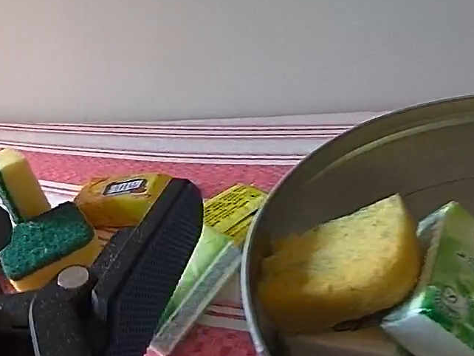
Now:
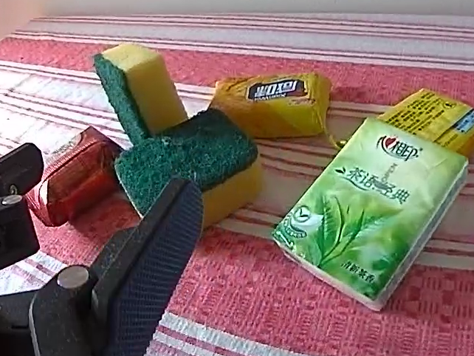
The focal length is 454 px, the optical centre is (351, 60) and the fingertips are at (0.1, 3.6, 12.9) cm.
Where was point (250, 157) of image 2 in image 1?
[86, 238]
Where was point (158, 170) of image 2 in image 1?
[23, 246]
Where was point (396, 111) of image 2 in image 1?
[210, 203]
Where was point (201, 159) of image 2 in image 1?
[51, 238]
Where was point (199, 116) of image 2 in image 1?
[58, 207]
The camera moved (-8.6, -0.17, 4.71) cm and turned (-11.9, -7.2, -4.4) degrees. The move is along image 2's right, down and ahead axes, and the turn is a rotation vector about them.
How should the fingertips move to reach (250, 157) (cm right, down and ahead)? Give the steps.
In image 1: (86, 238)
Lens distortion: too large to triangulate
Estimated depth ≈ 20.9 cm
Right of the camera ≈ -4.8 cm
Down from the camera ≈ 4.6 cm
From the fingertips = (right, down, depth) - fingertips = (-4.8, 4.6, 20.9) - (0.1, 3.6, 12.9) = (-4.9, 1.0, 8.0) cm
Is that point where the fingertips would close? no
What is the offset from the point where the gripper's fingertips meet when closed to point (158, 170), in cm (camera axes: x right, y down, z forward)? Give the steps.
In image 1: (23, 246)
Lens distortion: too large to triangulate
Estimated depth ≈ 20.0 cm
Right of the camera ≈ -9.3 cm
Down from the camera ≈ 5.3 cm
From the fingertips = (right, down, depth) - fingertips = (-9.3, 5.3, 20.0) - (0.1, 3.6, 12.9) = (-9.4, 1.7, 7.1) cm
Is that point where the fingertips would close? no
